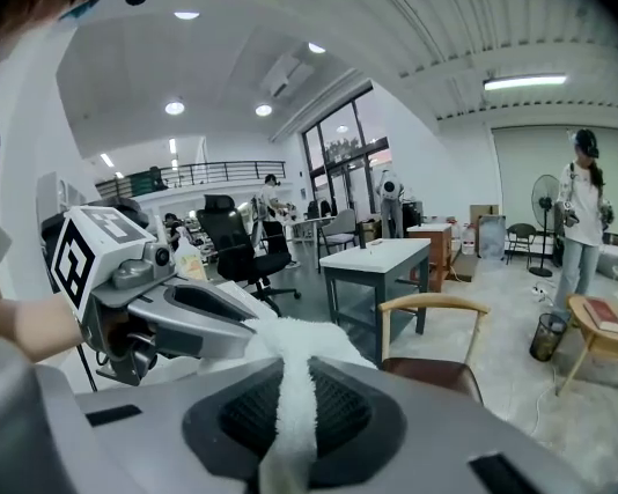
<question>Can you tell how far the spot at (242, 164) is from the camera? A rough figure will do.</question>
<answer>Estimated at 238 in.</answer>
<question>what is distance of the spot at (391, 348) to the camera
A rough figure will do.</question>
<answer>Its depth is about 44 in.</answer>
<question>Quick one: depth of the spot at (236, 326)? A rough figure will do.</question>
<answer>4 in from the camera.</answer>
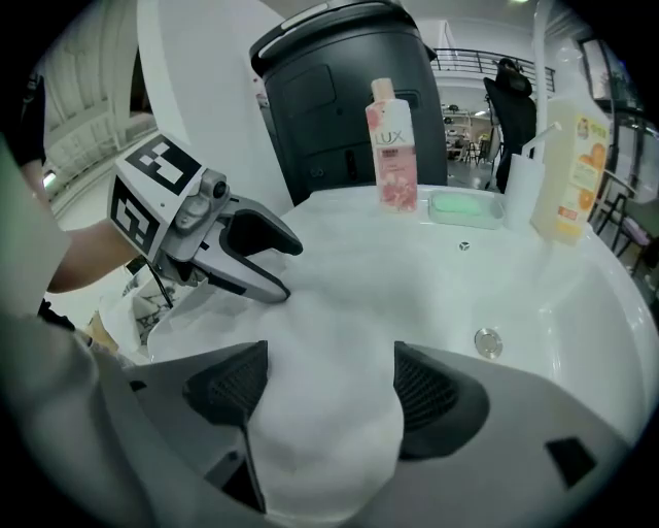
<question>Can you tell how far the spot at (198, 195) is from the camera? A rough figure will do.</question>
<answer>Estimated at 4 in.</answer>
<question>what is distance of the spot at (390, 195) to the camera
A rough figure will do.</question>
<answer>Its depth is about 9 in.</answer>
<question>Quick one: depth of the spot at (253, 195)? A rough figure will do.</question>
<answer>15 in from the camera.</answer>
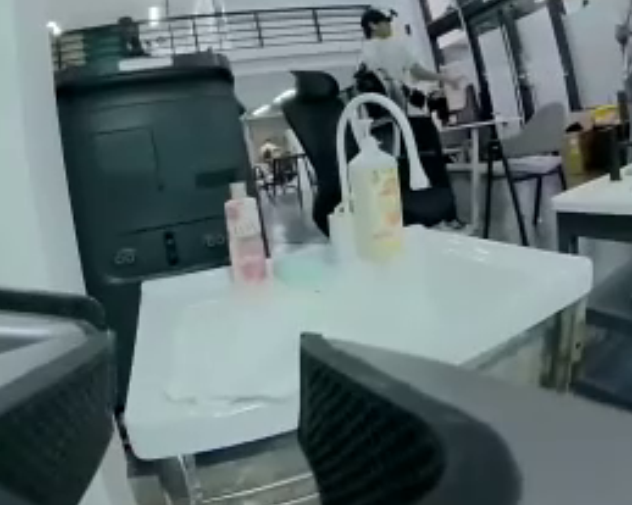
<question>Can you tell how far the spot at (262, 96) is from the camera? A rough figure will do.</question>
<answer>Estimated at 234 in.</answer>
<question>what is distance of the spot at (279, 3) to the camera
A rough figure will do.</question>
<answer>Its depth is about 226 in.</answer>
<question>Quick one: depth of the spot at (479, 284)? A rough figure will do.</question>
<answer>25 in from the camera.</answer>
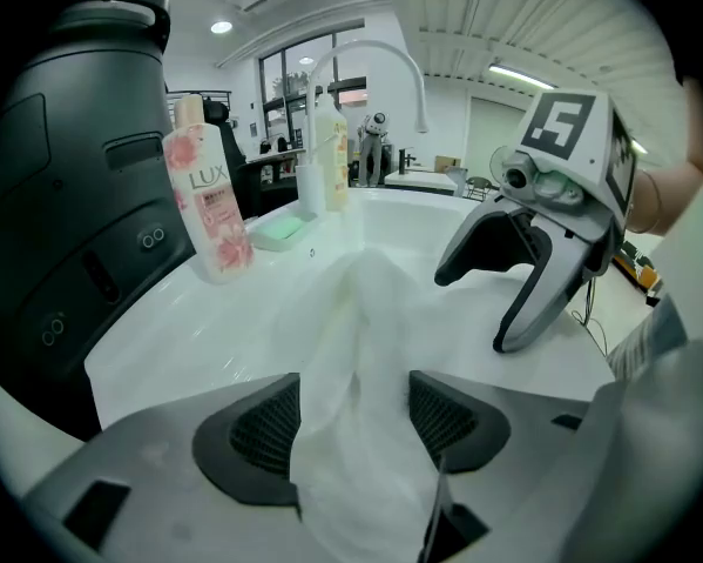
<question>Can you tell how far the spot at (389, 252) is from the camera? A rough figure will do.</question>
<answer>Estimated at 20 in.</answer>
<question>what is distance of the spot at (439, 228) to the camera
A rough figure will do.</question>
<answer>Its depth is about 18 in.</answer>
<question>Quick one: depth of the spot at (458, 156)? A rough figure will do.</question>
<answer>132 in from the camera.</answer>
